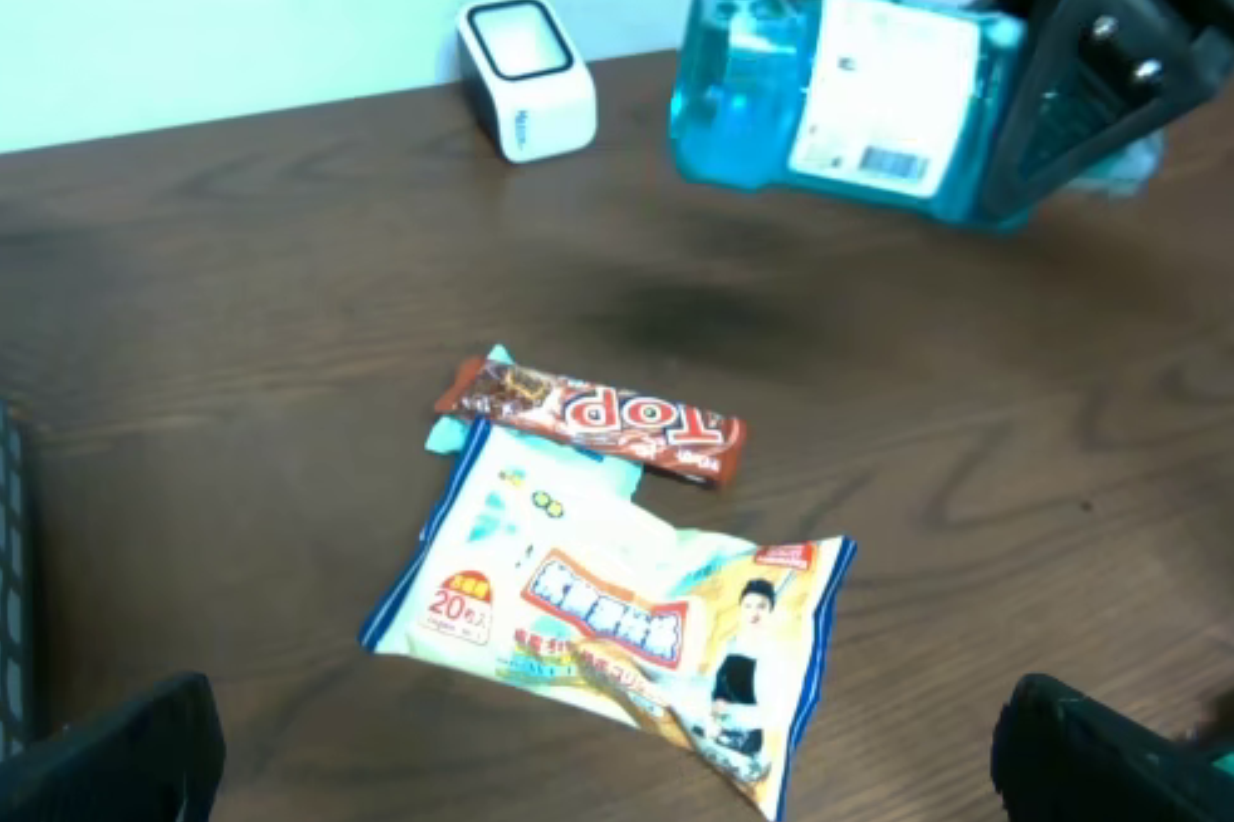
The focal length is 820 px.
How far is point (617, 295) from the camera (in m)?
0.594
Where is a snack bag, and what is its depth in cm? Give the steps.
Location: (654, 622)
Edge pixels: (430, 520), (817, 682)
Size in pixels = sqrt((817 - 430)^2 + (682 - 520)^2) = 420 px
True size: about 21.0 cm
Depth = focal length * true size / size in pixels = 820 * 21.0 / 420 = 41.0 cm
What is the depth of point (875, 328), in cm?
59.1
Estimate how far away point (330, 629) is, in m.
0.422
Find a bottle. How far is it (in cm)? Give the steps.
Location: (843, 81)
Edge pixels: (681, 64), (998, 119)
Size in pixels = sqrt((998 - 681)^2 + (119 - 64)^2) = 322 px
True size: about 10.8 cm
Depth = focal length * true size / size in pixels = 820 * 10.8 / 322 = 27.5 cm
